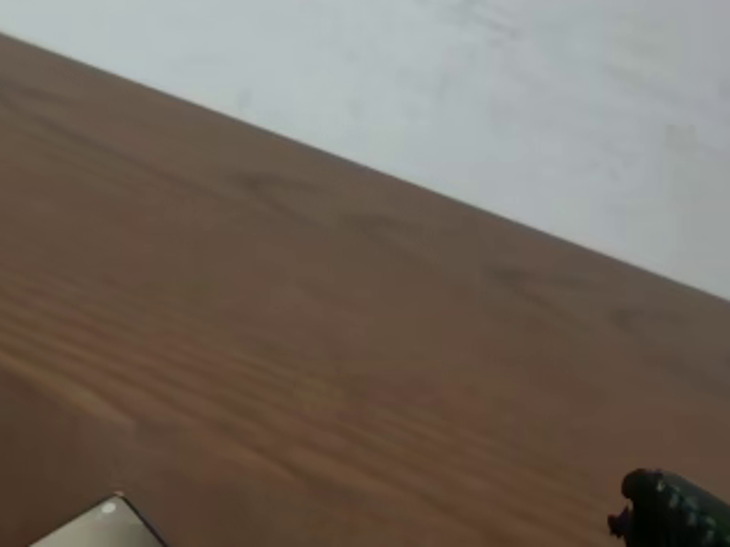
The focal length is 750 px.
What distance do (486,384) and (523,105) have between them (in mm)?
261

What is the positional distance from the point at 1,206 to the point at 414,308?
0.25 metres

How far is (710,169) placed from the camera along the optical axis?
0.63 m

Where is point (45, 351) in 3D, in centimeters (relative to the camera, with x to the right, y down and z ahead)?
(-14.4, 3.5, 32.6)

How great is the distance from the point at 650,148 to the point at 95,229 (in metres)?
0.44

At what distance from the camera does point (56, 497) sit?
272mm

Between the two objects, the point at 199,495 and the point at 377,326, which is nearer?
the point at 199,495

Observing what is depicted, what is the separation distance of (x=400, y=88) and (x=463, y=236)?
5.02 inches

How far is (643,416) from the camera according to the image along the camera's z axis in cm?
47.8

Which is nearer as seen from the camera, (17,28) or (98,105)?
(98,105)

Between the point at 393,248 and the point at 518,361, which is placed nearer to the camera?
the point at 518,361

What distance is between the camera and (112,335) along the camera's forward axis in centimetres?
35.2

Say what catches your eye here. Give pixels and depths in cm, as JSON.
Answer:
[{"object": "white wall", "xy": [525, 38], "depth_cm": 57.6}]

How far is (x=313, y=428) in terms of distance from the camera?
1.170 ft

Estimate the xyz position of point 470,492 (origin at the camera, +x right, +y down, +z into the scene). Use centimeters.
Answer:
(4.9, 10.3, 36.3)

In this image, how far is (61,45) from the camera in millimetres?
581

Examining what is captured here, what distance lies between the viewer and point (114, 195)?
17.74 inches

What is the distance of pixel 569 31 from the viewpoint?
57.2 centimetres
